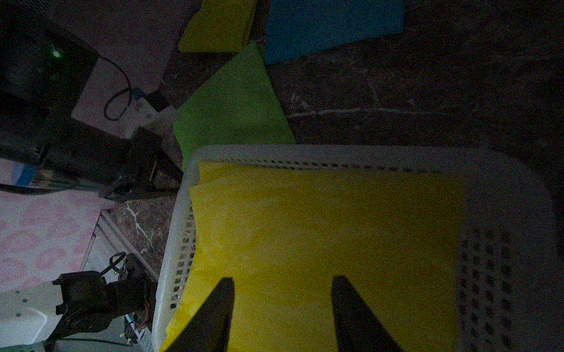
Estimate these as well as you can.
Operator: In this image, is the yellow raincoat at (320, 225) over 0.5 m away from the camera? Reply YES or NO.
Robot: NO
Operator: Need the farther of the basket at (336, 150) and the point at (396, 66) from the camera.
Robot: point at (396, 66)
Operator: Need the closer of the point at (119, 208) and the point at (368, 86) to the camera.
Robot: point at (368, 86)
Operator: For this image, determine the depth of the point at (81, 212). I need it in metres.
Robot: 0.562
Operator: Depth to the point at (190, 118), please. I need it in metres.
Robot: 0.432
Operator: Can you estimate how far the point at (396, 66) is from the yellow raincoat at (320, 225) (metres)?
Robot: 0.240
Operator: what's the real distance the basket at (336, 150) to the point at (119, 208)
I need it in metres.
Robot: 0.638
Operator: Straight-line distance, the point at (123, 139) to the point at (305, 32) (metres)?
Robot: 0.313
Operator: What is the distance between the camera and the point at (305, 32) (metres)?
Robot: 0.337
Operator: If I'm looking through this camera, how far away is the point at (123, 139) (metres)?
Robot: 0.224
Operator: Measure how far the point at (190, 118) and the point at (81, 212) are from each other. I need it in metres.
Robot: 0.447
